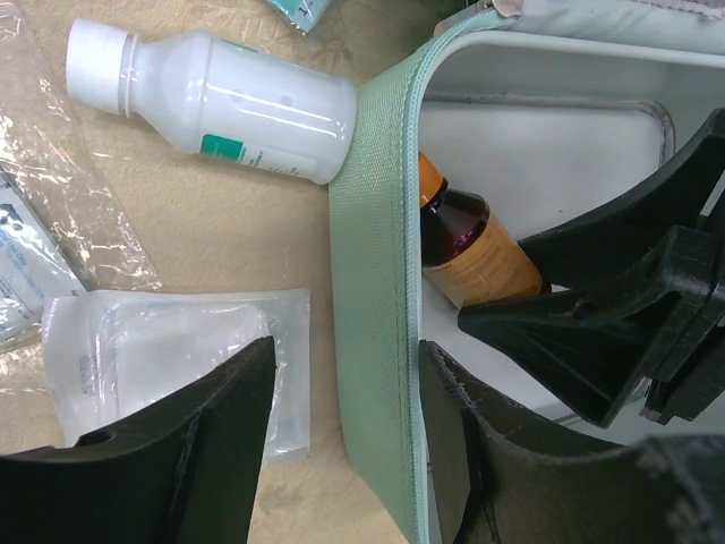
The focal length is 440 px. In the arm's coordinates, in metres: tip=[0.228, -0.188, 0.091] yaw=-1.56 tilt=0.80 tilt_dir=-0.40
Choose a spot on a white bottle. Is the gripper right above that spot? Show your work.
White bottle: pixel (220, 99)
Going straight down, the gripper lands at: (292, 307)
Gap right in the image: about -0.035 m
Gap up in the image: about 0.084 m
Image right, in the arm's axes = (cos(yaw), sin(yaw)) = (cos(-1.56), sin(-1.56)) = (0.011, -1.000)
Image up, in the arm's axes = (-sin(yaw), cos(yaw)) = (1.000, 0.011)
Move = gap right * image right + gap up * image up = -0.035 * (0.011, -1.000) + 0.084 * (1.000, 0.011) = (0.084, 0.036) m
Goal = tip + move = (0.228, -0.188) + (0.084, 0.036) = (0.312, -0.152) m
Distance to move = sqrt(0.084^2 + 0.036^2) = 0.091 m
Lined up (within 0.02 m)? 0.091 >= 0.02, so no
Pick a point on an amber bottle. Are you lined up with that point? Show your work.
Amber bottle: pixel (474, 261)
Going straight down, the gripper lands at: (292, 307)
Gap right in the image: about 0.072 m
Gap up in the image: about 0.024 m
Image right, in the arm's axes = (cos(yaw), sin(yaw)) = (cos(-1.56), sin(-1.56)) = (0.011, -1.000)
Image up, in the arm's axes = (-sin(yaw), cos(yaw)) = (1.000, 0.011)
Move = gap right * image right + gap up * image up = 0.072 * (0.011, -1.000) + 0.024 * (1.000, 0.011) = (0.025, -0.072) m
Goal = tip + move = (0.228, -0.188) + (0.025, -0.072) = (0.253, -0.260) m
Distance to move = sqrt(0.025^2 + (-0.072)^2) = 0.076 m
Lined up (within 0.02 m)? 0.076 >= 0.02, so no
